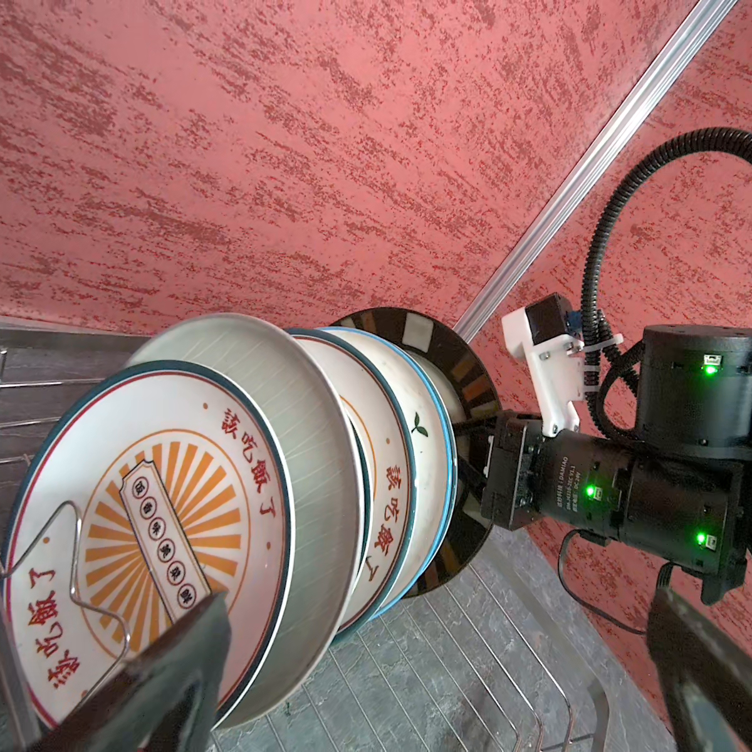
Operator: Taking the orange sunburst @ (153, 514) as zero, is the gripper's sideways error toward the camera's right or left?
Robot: right
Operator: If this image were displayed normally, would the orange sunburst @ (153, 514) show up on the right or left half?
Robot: left
